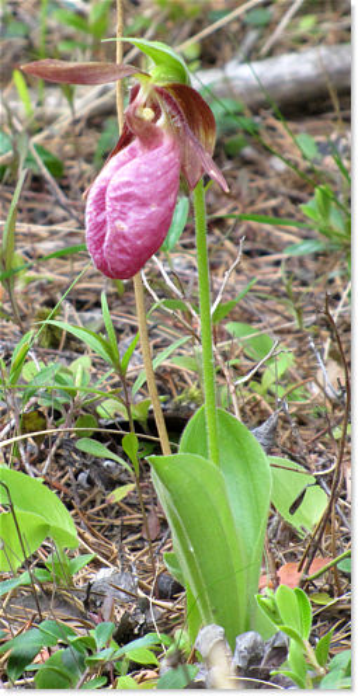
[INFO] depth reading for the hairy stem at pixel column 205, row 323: 49.7 centimeters.
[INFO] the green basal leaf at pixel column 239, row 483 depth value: 52.9 centimeters.
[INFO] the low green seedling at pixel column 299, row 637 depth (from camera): 46.5 centimeters.
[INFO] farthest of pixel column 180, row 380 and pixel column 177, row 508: Pixel column 180, row 380.
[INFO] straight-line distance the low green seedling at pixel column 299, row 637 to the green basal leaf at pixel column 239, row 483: 8.7 centimeters.
